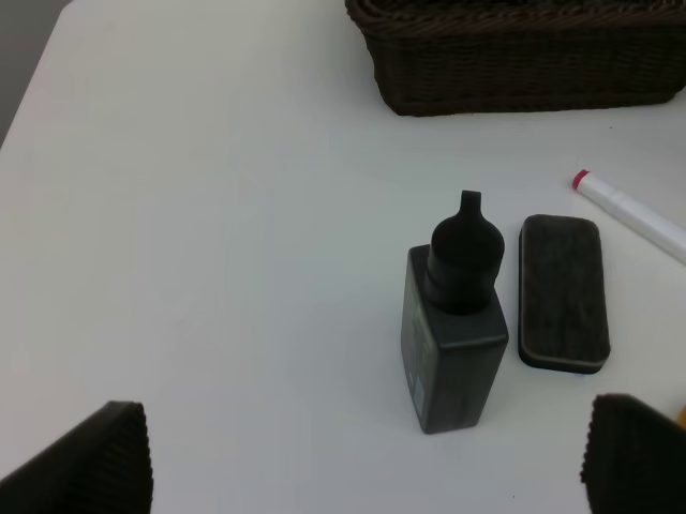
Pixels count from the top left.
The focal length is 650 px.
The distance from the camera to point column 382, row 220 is 47.4 centimeters.
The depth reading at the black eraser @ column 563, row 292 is 40.7 centimeters.
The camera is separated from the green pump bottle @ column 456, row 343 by 29.5 centimeters.
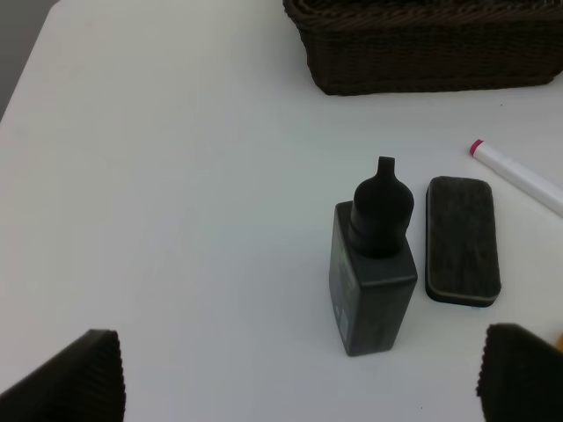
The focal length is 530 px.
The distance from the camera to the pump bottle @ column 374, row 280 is 29.5 centimeters.
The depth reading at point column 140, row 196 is 46.8 centimeters.
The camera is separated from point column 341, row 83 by 51.6 centimeters.
